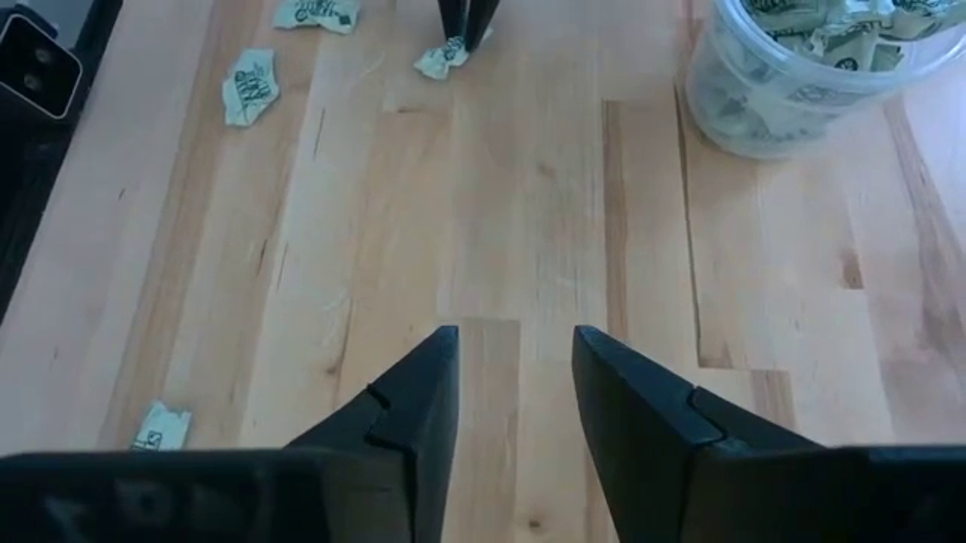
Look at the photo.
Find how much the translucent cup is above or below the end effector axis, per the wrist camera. 5.1 centimeters up
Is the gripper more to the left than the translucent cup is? yes
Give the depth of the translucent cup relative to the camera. 21.8 centimeters
